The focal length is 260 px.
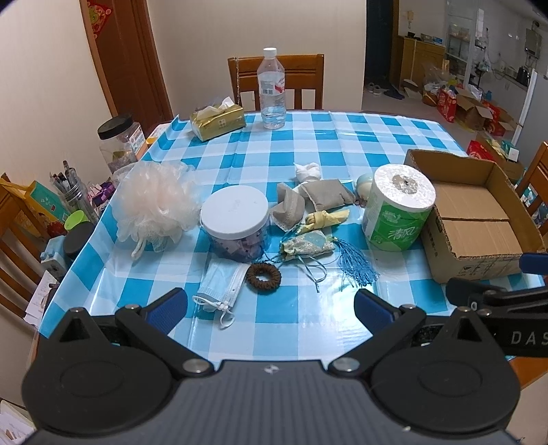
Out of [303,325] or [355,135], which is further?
[355,135]

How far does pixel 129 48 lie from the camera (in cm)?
142.2

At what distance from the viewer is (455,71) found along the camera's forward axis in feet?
8.24

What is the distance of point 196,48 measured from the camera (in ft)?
5.34

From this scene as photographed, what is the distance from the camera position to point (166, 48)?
1599 mm

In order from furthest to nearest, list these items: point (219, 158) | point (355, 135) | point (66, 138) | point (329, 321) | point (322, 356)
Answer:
1. point (66, 138)
2. point (355, 135)
3. point (219, 158)
4. point (329, 321)
5. point (322, 356)

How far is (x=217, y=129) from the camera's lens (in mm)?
611

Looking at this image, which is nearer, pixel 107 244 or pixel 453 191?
pixel 107 244

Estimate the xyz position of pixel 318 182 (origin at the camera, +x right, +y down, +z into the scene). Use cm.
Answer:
(8.1, -8.1, 43.5)

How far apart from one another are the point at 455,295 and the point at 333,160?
0.44m

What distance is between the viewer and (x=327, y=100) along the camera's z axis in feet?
6.50

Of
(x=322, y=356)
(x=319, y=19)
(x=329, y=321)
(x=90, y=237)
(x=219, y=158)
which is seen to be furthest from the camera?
(x=319, y=19)

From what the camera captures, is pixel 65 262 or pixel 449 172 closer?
pixel 65 262

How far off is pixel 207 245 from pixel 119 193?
0.16 m

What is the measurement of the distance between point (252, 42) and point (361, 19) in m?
0.89

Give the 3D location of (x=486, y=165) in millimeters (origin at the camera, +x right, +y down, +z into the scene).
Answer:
(466, -138, 395)

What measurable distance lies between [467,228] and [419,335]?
40.6 cm

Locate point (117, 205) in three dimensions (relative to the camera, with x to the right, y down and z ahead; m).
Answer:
(-0.235, -0.036, 0.337)

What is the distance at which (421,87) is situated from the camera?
2.79 meters

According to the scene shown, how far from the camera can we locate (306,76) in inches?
34.15

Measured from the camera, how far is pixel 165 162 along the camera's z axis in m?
0.57

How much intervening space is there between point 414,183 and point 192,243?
349 millimetres

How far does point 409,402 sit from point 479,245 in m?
0.44
